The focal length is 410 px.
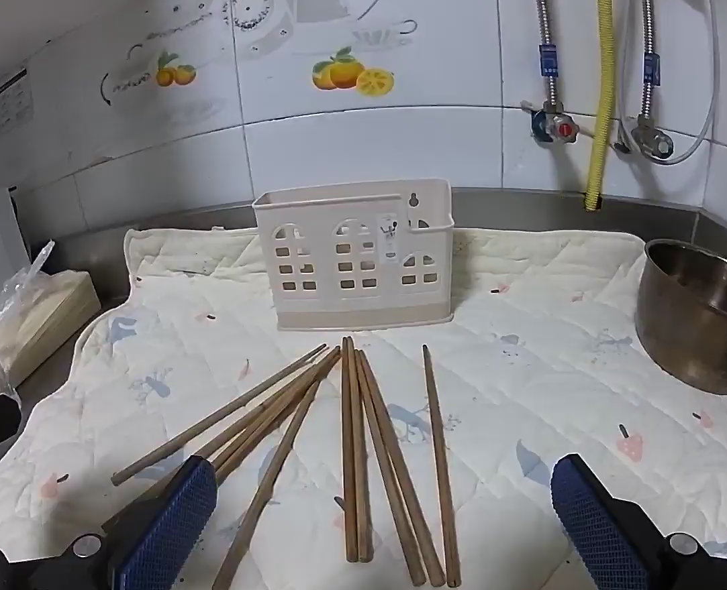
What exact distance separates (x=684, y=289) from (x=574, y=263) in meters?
0.209

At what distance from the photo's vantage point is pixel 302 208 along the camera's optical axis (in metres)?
0.382

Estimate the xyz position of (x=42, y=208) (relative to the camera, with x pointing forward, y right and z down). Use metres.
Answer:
(0.588, -0.596, -0.181)

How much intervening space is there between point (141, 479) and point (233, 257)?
33.0 centimetres

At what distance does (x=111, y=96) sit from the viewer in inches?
19.29

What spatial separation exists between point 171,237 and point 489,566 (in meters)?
0.540

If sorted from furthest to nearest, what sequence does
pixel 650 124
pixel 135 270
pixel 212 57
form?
pixel 135 270 → pixel 212 57 → pixel 650 124

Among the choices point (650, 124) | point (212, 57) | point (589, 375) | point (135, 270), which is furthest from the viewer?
point (135, 270)

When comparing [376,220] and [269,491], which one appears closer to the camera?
[269,491]

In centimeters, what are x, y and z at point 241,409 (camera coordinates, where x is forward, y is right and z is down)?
(34.2, -10.8, 9.8)

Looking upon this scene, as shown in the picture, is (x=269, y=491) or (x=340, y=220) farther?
(x=340, y=220)

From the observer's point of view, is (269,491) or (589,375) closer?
(269,491)

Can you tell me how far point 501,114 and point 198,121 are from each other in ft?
1.308

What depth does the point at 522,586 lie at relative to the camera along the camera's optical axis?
0.176 metres

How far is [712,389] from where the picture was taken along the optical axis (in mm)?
282

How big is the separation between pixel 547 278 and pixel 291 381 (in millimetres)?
339

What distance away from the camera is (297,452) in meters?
0.291

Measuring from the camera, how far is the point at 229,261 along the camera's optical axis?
54.2 centimetres

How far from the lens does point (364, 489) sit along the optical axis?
25.1 cm

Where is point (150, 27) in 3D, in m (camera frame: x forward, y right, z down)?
(0.439, -0.302, -0.391)

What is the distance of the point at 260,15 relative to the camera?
17.04 inches

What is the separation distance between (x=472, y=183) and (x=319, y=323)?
10.50 inches

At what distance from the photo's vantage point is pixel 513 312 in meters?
0.446
